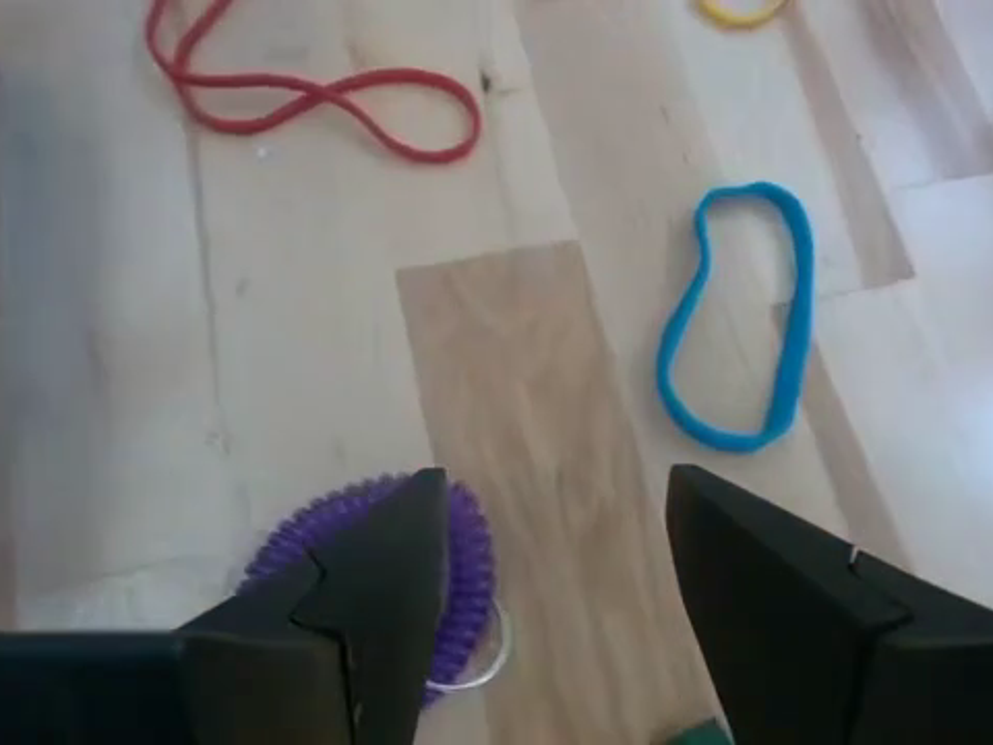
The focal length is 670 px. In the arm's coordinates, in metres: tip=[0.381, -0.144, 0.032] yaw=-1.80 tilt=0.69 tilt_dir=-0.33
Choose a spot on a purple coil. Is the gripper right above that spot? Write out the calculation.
Purple coil: pixel (474, 582)
Going straight down, the gripper lands at: (536, 526)
Error right in the picture ≈ -0.013 m
Error up in the picture ≈ -0.012 m
Picture right, in the arm's axes = (cos(yaw), sin(yaw)) = (cos(-1.80), sin(-1.80)) = (-0.227, -0.974)
Picture up, in the arm's axes = (-sin(yaw), cos(yaw)) = (0.974, -0.227)
Move = error right × picture right + error up × picture up = -0.013 × (-0.227, -0.974) + (-0.012) × (0.974, -0.227) = (-0.009, 0.015) m
Goal = tip + move = (0.381, -0.144) + (-0.009, 0.015) = (0.372, -0.129) m
Length of the move = √((-0.009)² + 0.015²) = 0.017 m
Lined up (within 0.02 m)? 0.017 < 0.02, so yes
